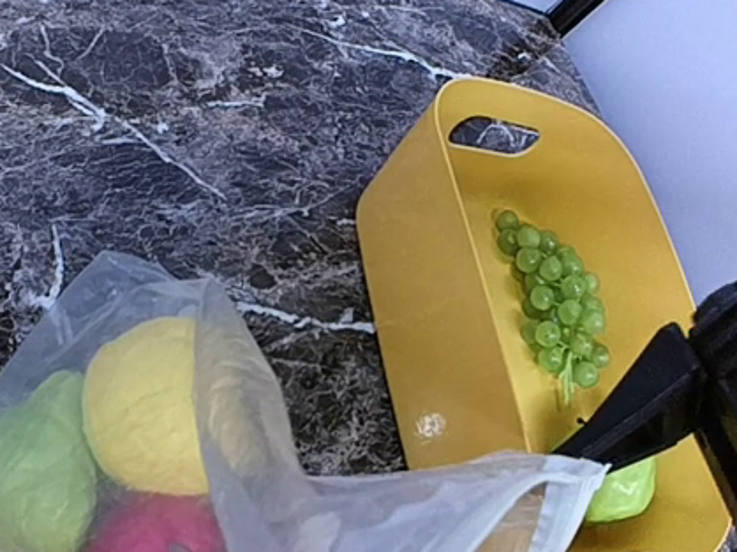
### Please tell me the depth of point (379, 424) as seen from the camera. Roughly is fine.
36 centimetres

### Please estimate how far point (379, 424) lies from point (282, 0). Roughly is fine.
35 centimetres

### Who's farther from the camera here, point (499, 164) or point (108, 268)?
point (499, 164)

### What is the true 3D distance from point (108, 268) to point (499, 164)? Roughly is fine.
29 centimetres

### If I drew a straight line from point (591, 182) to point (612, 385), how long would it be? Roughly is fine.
16 centimetres

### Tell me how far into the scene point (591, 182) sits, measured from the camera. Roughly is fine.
44 centimetres

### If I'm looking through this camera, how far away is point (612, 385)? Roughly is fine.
44 centimetres

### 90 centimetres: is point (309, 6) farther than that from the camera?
no

